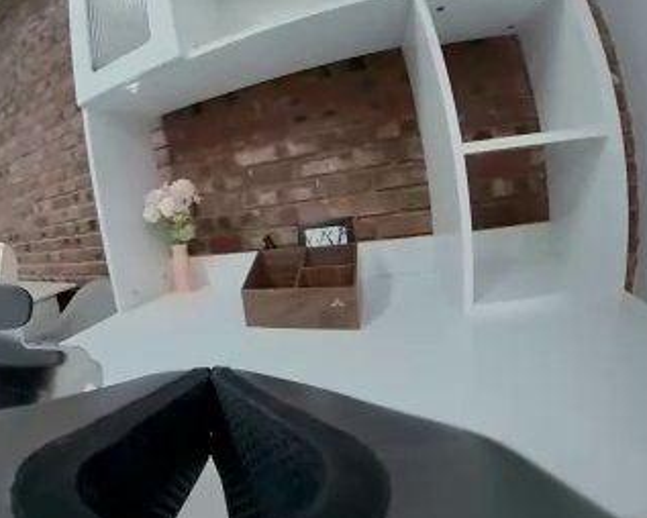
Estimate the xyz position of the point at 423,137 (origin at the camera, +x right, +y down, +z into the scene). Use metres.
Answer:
(0.223, -0.249, 0.652)

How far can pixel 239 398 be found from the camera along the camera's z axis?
0.293 feet

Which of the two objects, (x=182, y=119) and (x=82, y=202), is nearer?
(x=182, y=119)

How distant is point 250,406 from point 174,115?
3.123ft

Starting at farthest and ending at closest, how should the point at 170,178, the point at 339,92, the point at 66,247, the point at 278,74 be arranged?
the point at 66,247 → the point at 170,178 → the point at 339,92 → the point at 278,74

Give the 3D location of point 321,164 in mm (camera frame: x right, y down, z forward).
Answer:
(2, -243, 790)

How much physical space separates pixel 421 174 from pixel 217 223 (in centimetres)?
57.0

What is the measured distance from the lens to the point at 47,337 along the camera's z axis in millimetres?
804

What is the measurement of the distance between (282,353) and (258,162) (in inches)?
21.55

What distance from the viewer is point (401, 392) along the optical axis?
36.2cm

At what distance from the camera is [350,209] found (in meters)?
0.81

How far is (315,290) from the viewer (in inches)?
19.97

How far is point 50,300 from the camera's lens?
0.90 m

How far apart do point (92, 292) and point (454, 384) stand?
106.5 centimetres

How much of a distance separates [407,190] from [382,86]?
10.32 inches

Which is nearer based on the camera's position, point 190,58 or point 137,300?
point 190,58

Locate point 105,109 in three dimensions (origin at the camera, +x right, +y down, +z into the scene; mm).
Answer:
(-511, -369, 561)

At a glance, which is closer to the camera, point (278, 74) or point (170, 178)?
point (278, 74)

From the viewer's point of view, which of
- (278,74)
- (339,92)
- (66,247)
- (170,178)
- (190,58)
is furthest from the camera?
(66,247)

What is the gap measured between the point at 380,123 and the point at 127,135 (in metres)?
0.66

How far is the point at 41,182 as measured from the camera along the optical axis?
3.041 feet

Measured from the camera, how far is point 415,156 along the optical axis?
29.94 inches

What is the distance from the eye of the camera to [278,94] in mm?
752
